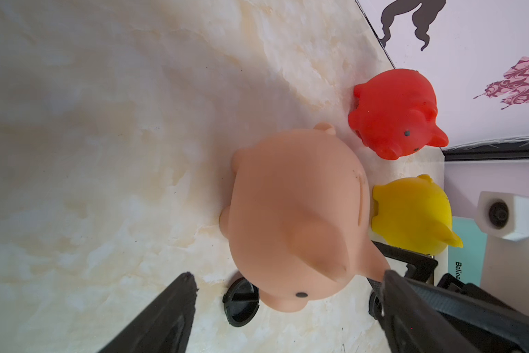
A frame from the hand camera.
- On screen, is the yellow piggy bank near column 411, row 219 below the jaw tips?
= no
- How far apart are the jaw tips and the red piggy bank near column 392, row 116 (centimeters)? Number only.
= 25.4
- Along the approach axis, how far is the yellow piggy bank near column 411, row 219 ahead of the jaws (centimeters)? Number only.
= 19.4
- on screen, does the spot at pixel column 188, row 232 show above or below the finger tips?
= above
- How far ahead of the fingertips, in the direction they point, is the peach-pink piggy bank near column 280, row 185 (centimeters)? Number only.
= 4.8
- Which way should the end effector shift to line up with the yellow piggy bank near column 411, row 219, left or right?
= right
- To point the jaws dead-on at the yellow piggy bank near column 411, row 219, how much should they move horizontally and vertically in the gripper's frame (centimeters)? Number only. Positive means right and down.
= 17.9, 14.0
